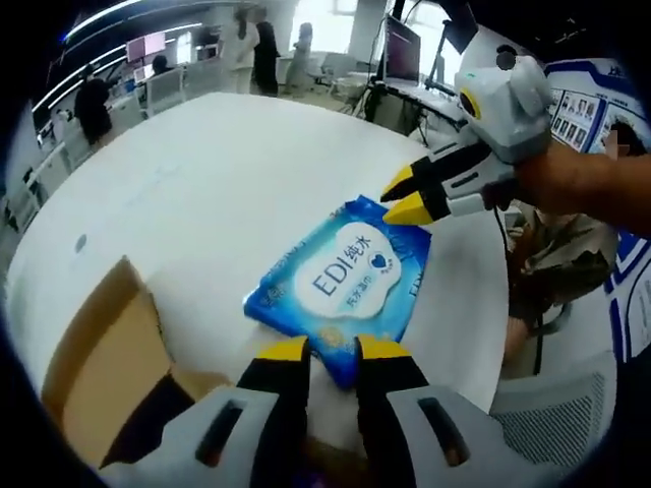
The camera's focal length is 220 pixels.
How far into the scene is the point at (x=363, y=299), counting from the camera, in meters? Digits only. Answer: 0.167
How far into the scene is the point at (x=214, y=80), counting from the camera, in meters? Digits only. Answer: 1.904
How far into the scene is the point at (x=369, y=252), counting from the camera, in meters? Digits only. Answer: 0.198
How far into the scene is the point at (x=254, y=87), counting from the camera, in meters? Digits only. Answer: 2.415
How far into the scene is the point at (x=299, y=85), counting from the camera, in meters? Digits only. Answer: 3.421
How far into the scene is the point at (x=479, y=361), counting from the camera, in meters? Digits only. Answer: 0.169
